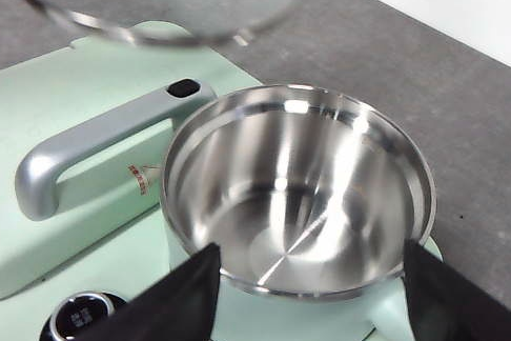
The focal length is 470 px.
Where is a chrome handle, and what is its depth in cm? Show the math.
Position in the image: (58, 153)
Edge pixels: (17, 199), (183, 80)
Size in pixels = sqrt((183 - 17)^2 + (199 - 80)^2) = 204 px
True size ≈ 12.5 cm
Distance from the camera = focal length * true size / size in pixels = 470 * 12.5 / 204 = 28.8 cm
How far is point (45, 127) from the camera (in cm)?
33.6
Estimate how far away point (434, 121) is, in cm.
55.1
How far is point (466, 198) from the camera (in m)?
0.47
